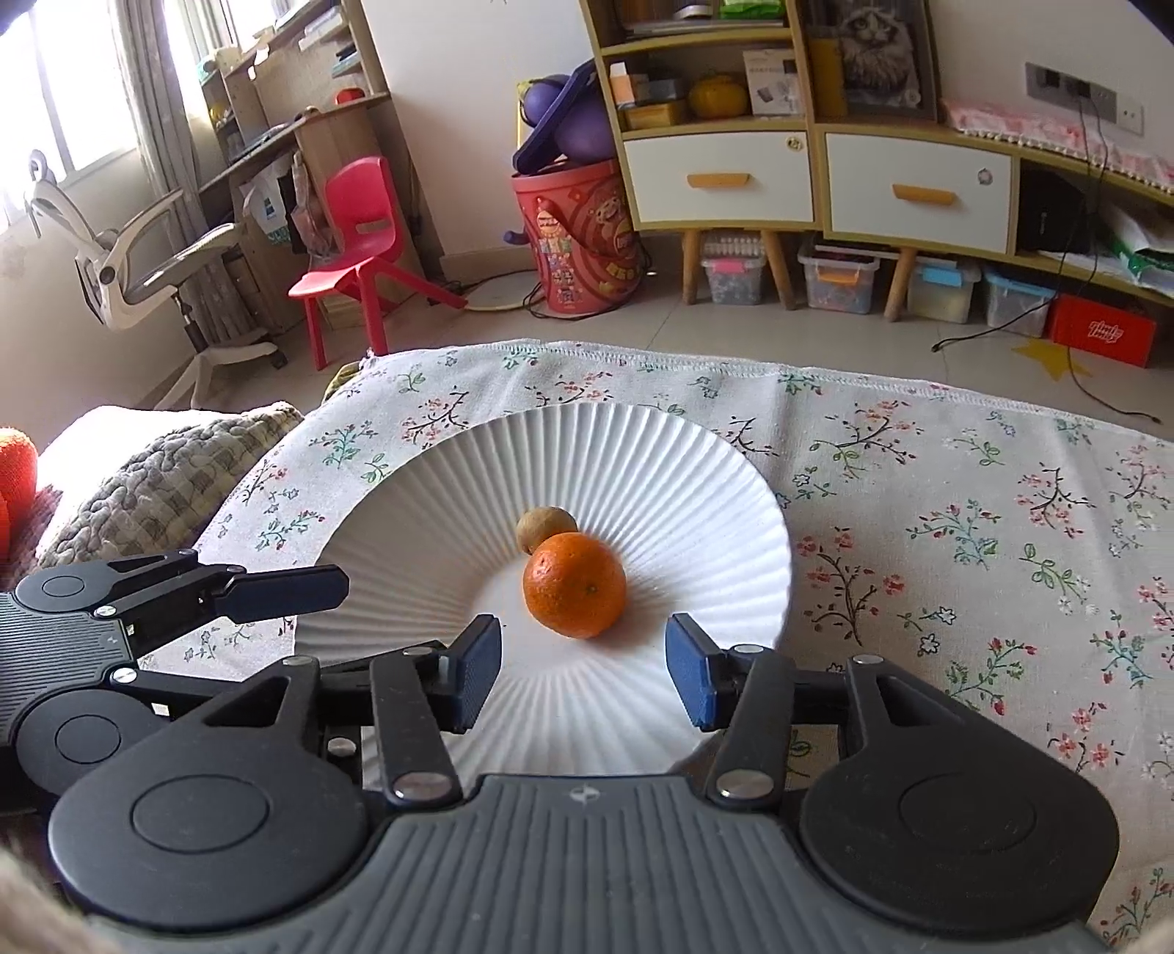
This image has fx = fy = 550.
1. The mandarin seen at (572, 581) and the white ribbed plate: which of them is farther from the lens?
The white ribbed plate.
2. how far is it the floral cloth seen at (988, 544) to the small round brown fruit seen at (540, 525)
218 millimeters.
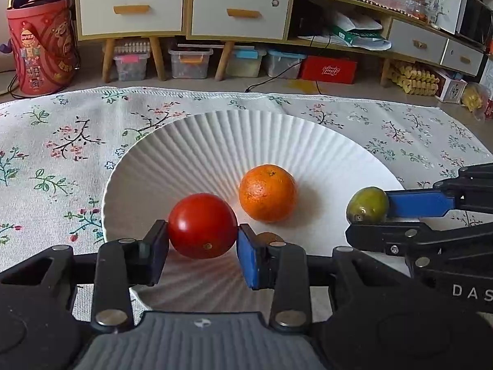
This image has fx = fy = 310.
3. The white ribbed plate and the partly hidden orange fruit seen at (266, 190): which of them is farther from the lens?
The white ribbed plate.
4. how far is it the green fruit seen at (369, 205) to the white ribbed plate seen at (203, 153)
129 millimeters.
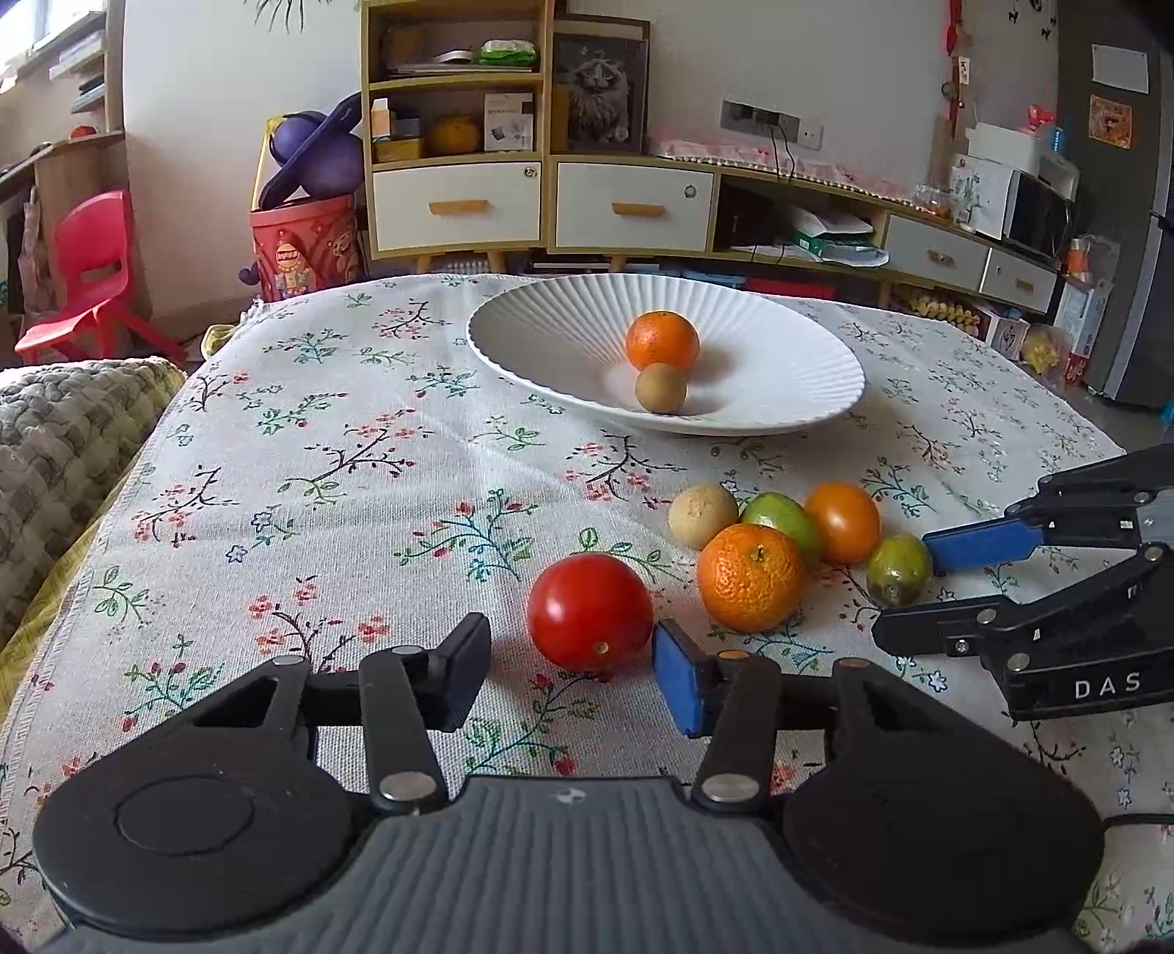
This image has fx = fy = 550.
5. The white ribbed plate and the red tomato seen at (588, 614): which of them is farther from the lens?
The white ribbed plate.
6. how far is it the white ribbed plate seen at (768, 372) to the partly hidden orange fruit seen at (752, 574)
174 millimeters.
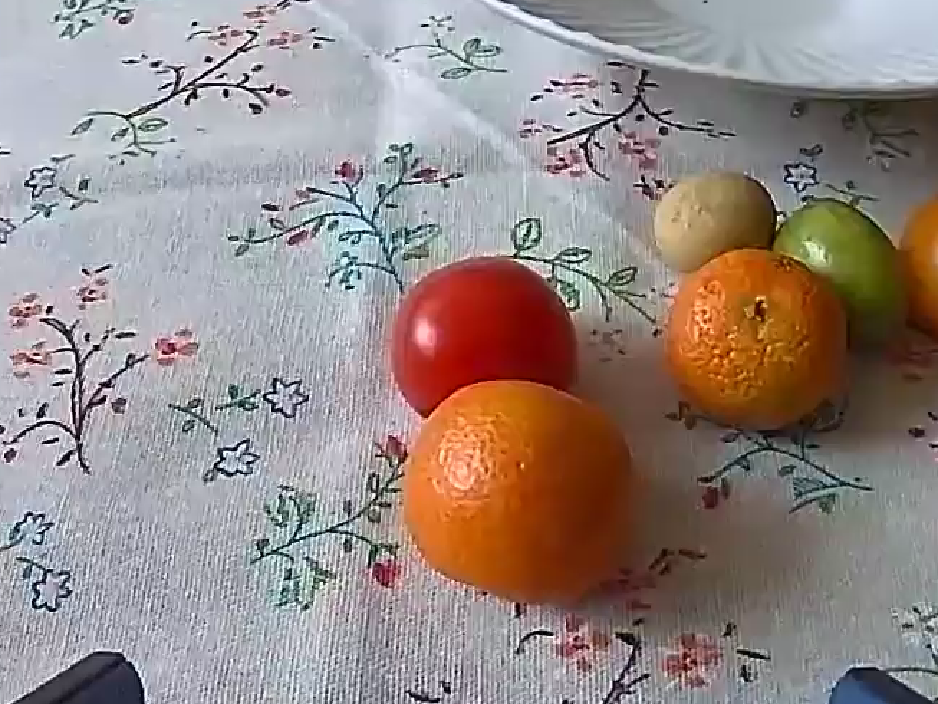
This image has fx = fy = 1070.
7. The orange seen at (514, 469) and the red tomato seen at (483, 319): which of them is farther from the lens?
The red tomato.
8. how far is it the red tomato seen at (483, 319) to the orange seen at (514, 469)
41 millimeters.
